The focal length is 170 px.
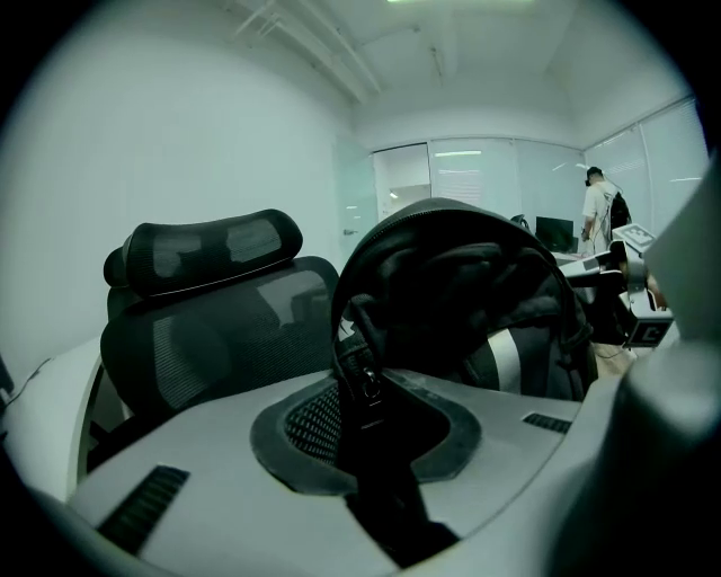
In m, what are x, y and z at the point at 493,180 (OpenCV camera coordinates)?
(2.128, -1.699, 2.055)

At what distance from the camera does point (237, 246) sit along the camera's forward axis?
330mm

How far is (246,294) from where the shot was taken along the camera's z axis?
0.320m

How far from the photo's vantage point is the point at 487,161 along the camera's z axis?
200.1cm

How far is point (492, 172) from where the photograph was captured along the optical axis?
2.023 m

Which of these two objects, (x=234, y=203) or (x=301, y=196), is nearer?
(x=234, y=203)

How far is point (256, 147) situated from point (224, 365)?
1795 mm

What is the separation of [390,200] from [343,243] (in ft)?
5.449

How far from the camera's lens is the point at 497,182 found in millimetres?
2037

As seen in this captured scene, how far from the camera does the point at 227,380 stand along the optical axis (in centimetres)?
22.9

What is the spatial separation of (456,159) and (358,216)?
6.324 feet

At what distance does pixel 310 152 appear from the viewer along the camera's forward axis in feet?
5.576

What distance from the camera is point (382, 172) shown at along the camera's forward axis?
9.658ft

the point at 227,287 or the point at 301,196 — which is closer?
the point at 227,287

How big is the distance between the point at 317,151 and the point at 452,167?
2124 mm

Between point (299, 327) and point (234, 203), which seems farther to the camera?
point (234, 203)

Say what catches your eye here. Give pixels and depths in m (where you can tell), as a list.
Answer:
- headrest [208, 254]: 0.282 m
- person [597, 209]
- backpack [451, 281]

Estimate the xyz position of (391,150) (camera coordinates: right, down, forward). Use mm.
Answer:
(561, -2537, 2647)
